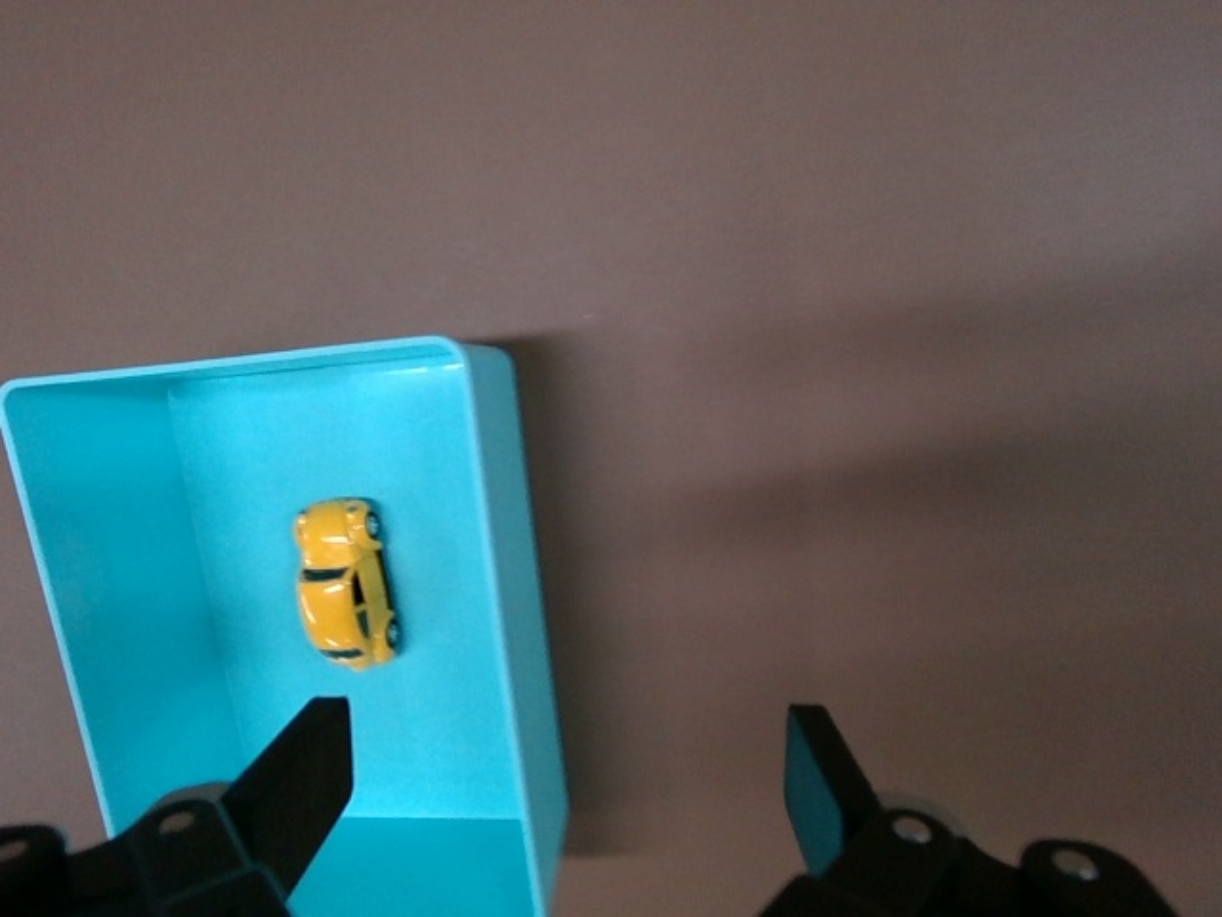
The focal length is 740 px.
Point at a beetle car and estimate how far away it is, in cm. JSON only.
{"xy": [344, 583], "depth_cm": 42.1}
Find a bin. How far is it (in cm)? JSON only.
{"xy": [501, 574], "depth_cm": 33.8}
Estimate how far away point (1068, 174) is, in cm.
35.7
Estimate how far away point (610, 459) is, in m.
0.415
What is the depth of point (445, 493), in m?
0.433
